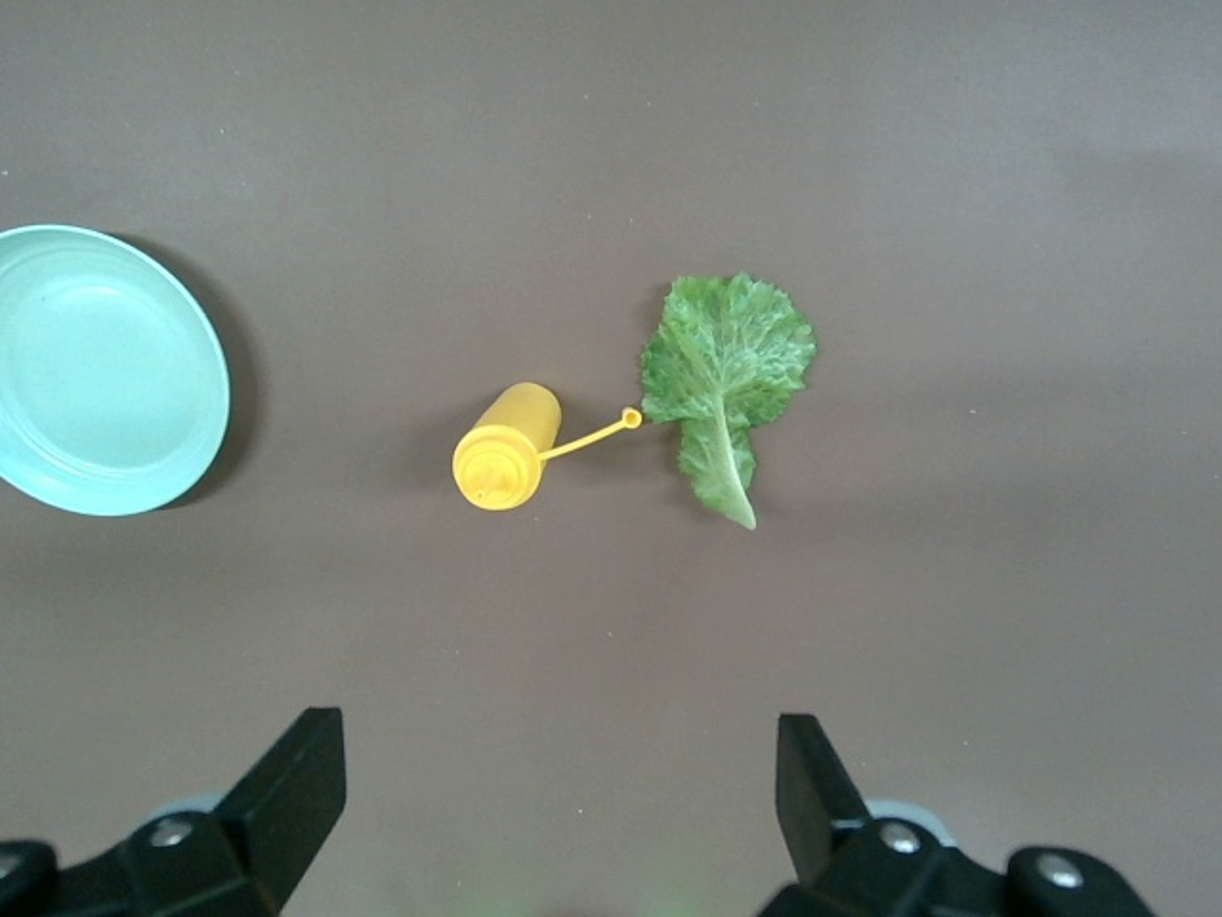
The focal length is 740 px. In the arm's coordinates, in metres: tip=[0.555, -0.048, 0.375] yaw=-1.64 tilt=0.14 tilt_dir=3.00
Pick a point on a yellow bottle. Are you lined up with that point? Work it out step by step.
Yellow bottle: at (503, 457)
Spot straight below the gripper: (597, 439)
Offset right in the picture ~ -0.047 m
Offset up in the picture ~ 0.007 m (as if seen from straight overhead; perspective puts the point's pixel below the landing spot)
Picture right, in the arm's axes = (cos(yaw), sin(yaw)) = (cos(-1.64), sin(-1.64)) = (-0.069, -0.998)
Picture up, in the arm's axes = (-sin(yaw), cos(yaw)) = (0.998, -0.069)
Move = offset right * picture right + offset up * picture up = -0.047 * (-0.069, -0.998) + 0.007 * (0.998, -0.069) = (0.010, 0.046) m
Goal = tip + move = (0.555, -0.048) + (0.010, 0.046) = (0.565, -0.002) m
Distance to move = sqrt(0.010**2 + 0.046**2) = 0.047 m
Lined up (within 0.02 m)? 0.047 >= 0.02, so no
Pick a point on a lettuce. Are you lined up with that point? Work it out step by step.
Lettuce: at (728, 354)
Spot straight below the gripper: (597, 439)
Offset right in the picture ~ 0.087 m
Offset up in the picture ~ 0.044 m
Picture right, in the arm's axes = (cos(yaw), sin(yaw)) = (cos(-1.64), sin(-1.64)) = (-0.069, -0.998)
Picture up, in the arm's axes = (-sin(yaw), cos(yaw)) = (0.998, -0.069)
Move = offset right * picture right + offset up * picture up = 0.087 * (-0.069, -0.998) + 0.044 * (0.998, -0.069) = (0.038, -0.090) m
Goal = tip + move = (0.555, -0.048) + (0.038, -0.090) = (0.593, -0.138) m
Distance to move = sqrt(0.038**2 + (-0.090)**2) = 0.098 m
Lined up (within 0.02 m)? 0.098 >= 0.02, so no
